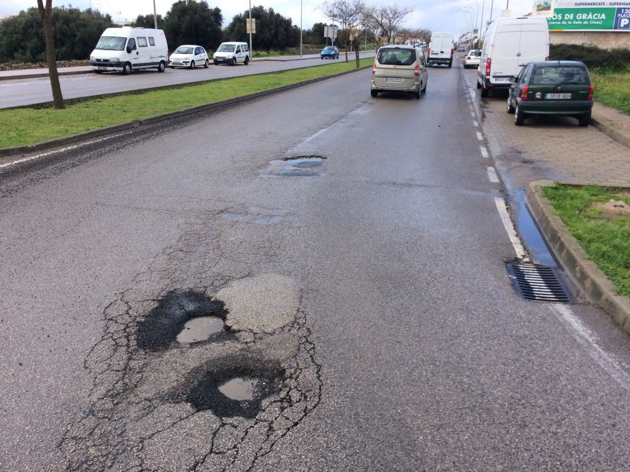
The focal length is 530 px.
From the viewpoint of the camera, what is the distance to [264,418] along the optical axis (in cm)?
293

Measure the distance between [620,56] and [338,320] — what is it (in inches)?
1519

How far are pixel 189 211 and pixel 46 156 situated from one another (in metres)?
4.51

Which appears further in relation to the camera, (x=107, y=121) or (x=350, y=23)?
(x=350, y=23)

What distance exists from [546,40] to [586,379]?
734 inches

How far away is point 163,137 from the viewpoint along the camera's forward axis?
1155cm

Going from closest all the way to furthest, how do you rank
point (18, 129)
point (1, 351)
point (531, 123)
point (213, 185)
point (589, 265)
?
point (1, 351) → point (589, 265) → point (213, 185) → point (18, 129) → point (531, 123)

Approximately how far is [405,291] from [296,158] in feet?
18.8

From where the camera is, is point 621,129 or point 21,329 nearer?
point 21,329

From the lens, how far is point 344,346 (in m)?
3.64

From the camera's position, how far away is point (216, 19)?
67688 mm

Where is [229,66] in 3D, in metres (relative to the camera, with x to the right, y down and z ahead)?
(-7.16, -14.30, 44.53)

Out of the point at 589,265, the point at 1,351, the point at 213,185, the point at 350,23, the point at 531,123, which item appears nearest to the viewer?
the point at 1,351

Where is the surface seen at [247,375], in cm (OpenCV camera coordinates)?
(-43, 88, 331)

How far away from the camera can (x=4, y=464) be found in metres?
2.59

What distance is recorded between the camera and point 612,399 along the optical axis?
3.16 m

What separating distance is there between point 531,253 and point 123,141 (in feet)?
28.1

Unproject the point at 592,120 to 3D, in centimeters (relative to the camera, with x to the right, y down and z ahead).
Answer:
(756, -316, 1441)

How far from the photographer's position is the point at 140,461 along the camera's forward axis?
2.62 meters

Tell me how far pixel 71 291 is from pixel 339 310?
221cm

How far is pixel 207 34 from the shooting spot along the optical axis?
6681 centimetres

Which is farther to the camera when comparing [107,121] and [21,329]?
[107,121]

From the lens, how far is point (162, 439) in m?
2.76
